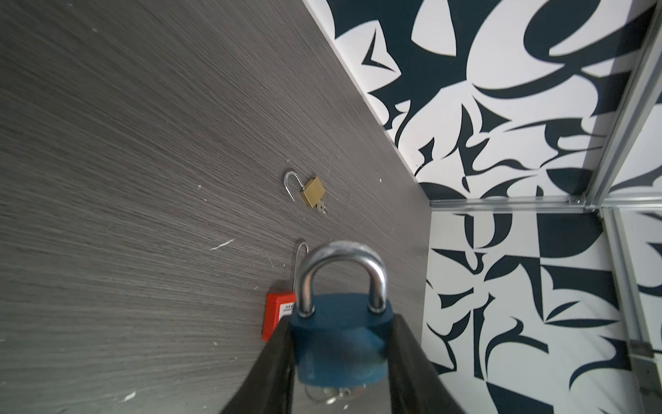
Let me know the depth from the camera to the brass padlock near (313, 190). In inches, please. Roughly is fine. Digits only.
13
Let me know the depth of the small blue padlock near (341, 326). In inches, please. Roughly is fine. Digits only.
3
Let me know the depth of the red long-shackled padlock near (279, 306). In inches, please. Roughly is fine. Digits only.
10
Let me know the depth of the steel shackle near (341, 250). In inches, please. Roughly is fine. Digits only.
3
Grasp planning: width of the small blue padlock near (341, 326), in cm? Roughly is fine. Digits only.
4
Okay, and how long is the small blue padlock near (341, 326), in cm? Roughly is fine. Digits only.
6
